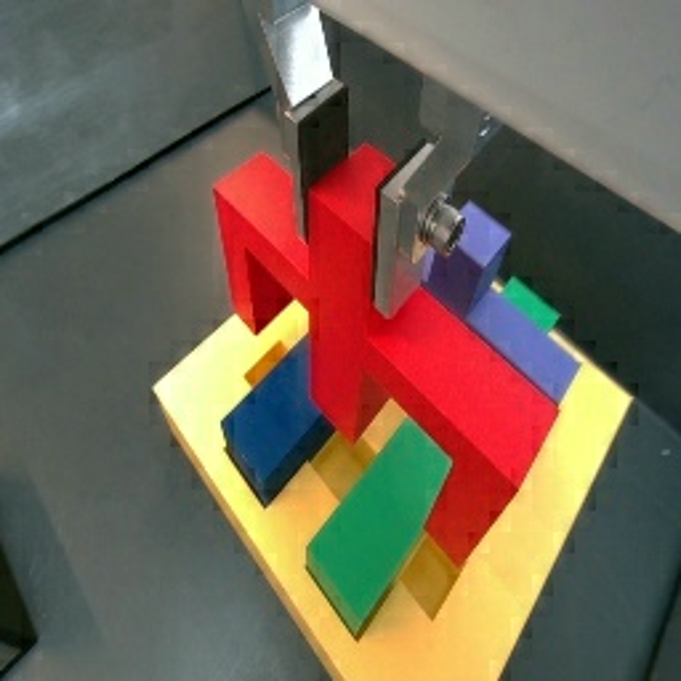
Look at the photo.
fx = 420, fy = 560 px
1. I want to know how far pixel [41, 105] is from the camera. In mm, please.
398
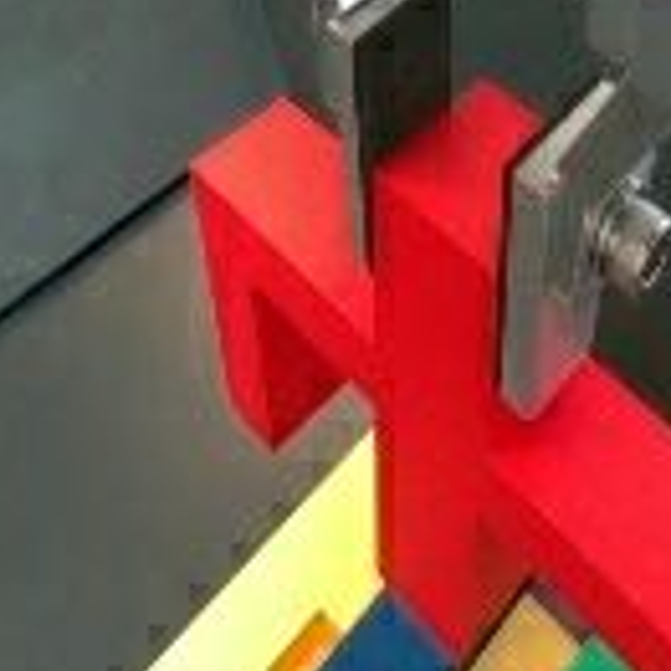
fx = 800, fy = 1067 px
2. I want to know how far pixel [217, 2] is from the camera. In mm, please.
589
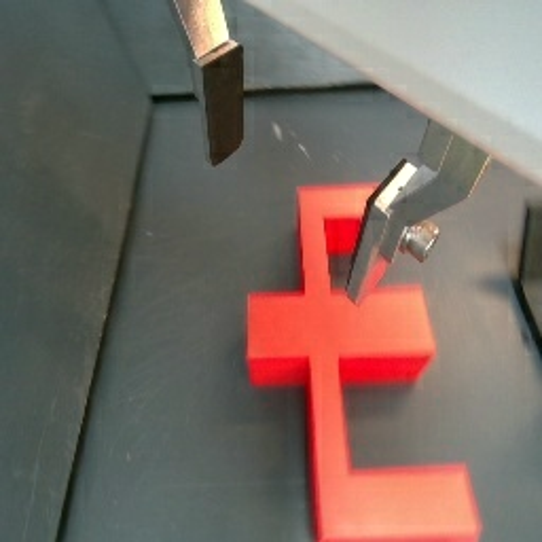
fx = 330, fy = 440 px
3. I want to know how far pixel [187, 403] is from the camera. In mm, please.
197
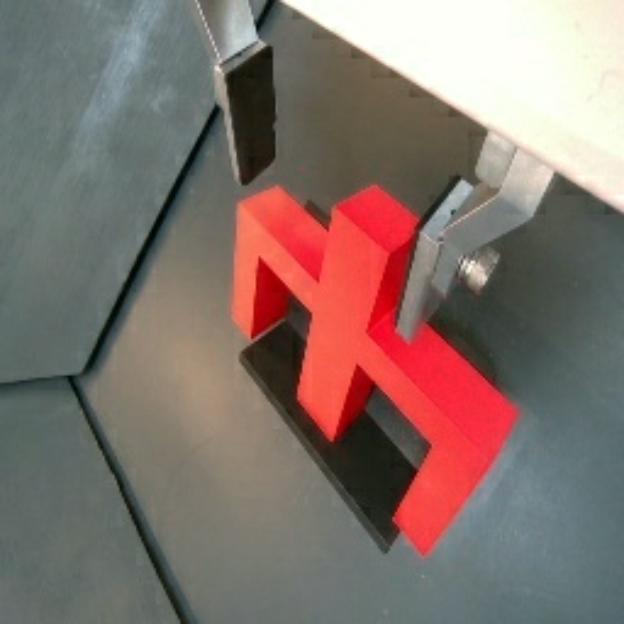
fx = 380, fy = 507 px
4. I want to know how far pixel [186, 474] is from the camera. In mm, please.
293
